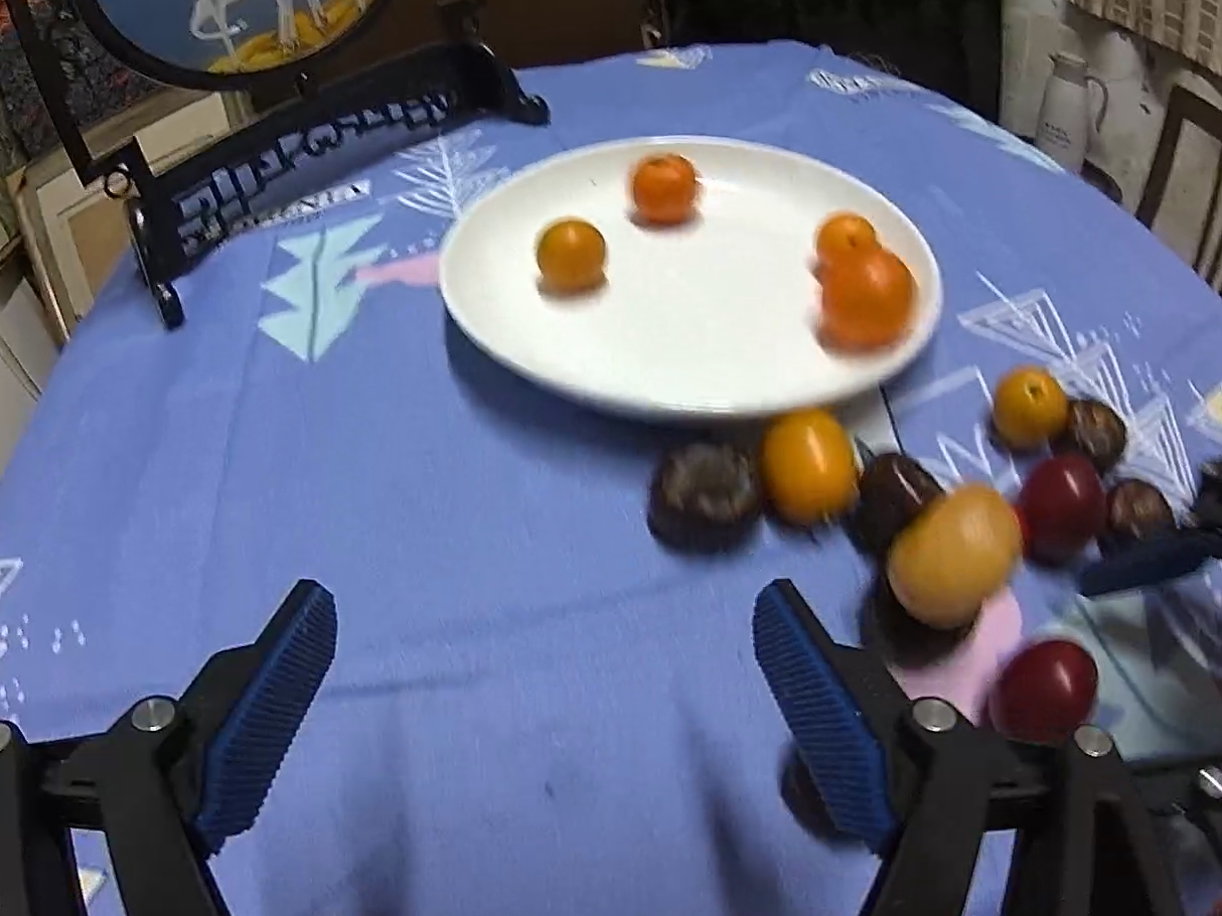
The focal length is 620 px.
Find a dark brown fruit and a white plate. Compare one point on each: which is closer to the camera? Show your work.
Dark brown fruit: at (705, 503), depth ≈ 20.1 cm
White plate: at (705, 312), depth ≈ 29.2 cm
Comparison: 20.1 < 29.2
Closer: dark brown fruit
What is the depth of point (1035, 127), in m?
1.03
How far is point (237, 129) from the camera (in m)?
0.42
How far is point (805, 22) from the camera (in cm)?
104.4
